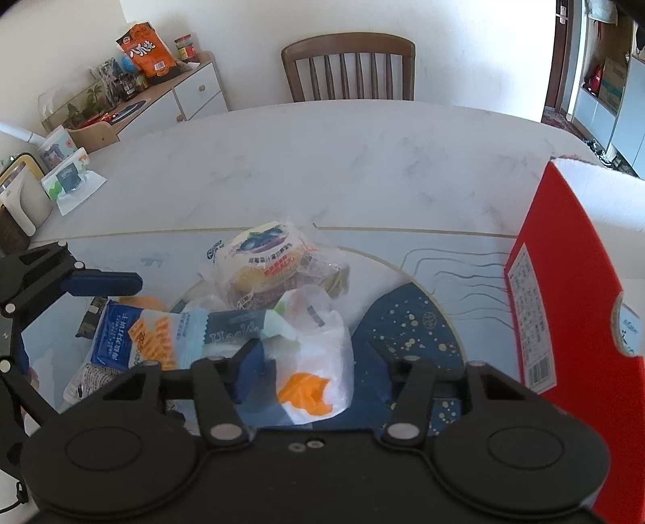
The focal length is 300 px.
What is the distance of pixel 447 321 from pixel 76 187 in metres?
0.644

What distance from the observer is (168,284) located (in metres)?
0.256

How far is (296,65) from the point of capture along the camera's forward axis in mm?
865

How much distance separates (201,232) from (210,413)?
258 millimetres

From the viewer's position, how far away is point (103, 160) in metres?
0.501

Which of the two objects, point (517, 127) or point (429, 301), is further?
point (517, 127)

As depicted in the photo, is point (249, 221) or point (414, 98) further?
point (414, 98)

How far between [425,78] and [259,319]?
1.095 m

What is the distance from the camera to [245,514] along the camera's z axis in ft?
0.114

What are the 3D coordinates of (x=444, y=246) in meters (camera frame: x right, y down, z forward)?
(0.107, -0.024, 0.234)

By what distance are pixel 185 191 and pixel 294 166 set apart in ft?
0.465

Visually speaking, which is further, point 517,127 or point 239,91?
point 239,91

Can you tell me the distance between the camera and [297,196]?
11.73 inches

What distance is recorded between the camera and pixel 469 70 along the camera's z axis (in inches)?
30.57

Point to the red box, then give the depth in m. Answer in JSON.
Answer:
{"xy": [564, 306], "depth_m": 0.117}

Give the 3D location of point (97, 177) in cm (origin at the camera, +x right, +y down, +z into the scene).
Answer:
(-41.9, -18.8, 43.9)

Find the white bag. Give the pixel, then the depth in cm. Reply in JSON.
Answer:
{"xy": [318, 362], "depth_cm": 14.0}

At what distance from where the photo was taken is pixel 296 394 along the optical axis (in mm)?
135

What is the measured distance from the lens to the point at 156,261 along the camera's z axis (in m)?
0.278
